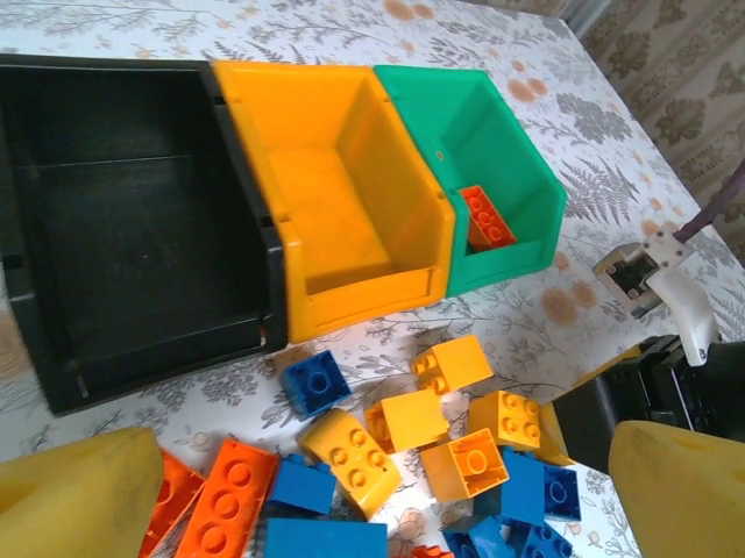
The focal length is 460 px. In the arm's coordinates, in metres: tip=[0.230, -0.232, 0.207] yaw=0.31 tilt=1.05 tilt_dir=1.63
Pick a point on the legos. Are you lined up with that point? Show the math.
Legos: pixel (396, 446)
Going straight down, the gripper lands at: (248, 513)
Error right in the image: about 0.077 m
Error up in the image: about 0.034 m
Image right, in the arm's axes = (cos(yaw), sin(yaw)) = (cos(0.31), sin(0.31)) = (0.952, 0.305)
Image up, in the arm's axes = (-sin(yaw), cos(yaw)) = (-0.305, 0.952)
Move = error right * image right + error up * image up = 0.077 * (0.952, 0.305) + 0.034 * (-0.305, 0.952) = (0.063, 0.056) m
Goal = tip + move = (0.230, -0.232) + (0.063, 0.056) = (0.293, -0.176) m
Distance to move = sqrt(0.063^2 + 0.056^2) = 0.084 m
Lined up (within 0.02 m)? 0.084 >= 0.02, so no
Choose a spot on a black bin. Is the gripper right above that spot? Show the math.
Black bin: pixel (118, 174)
Going straight down, the gripper lands at: (248, 513)
Error right in the image: about -0.116 m
Error up in the image: about 0.203 m
Image right, in the arm's axes = (cos(yaw), sin(yaw)) = (cos(0.31), sin(0.31)) = (0.952, 0.305)
Image up, in the arm's axes = (-sin(yaw), cos(yaw)) = (-0.305, 0.952)
Move = error right * image right + error up * image up = -0.116 * (0.952, 0.305) + 0.203 * (-0.305, 0.952) = (-0.172, 0.158) m
Goal = tip + move = (0.230, -0.232) + (-0.172, 0.158) = (0.058, -0.074) m
Distance to move = sqrt((-0.172)^2 + 0.158^2) = 0.234 m
Lined up (within 0.02 m)? 0.234 >= 0.02, so no
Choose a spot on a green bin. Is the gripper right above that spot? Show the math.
Green bin: pixel (530, 174)
Going straight down, the gripper lands at: (248, 513)
Error right in the image: about 0.188 m
Error up in the image: about 0.253 m
Image right, in the arm's axes = (cos(yaw), sin(yaw)) = (cos(0.31), sin(0.31)) = (0.952, 0.305)
Image up, in the arm's axes = (-sin(yaw), cos(yaw)) = (-0.305, 0.952)
Move = error right * image right + error up * image up = 0.188 * (0.952, 0.305) + 0.253 * (-0.305, 0.952) = (0.102, 0.298) m
Goal = tip + move = (0.230, -0.232) + (0.102, 0.298) = (0.332, 0.066) m
Distance to move = sqrt(0.102^2 + 0.298^2) = 0.315 m
Lined up (within 0.02 m)? 0.315 >= 0.02, so no
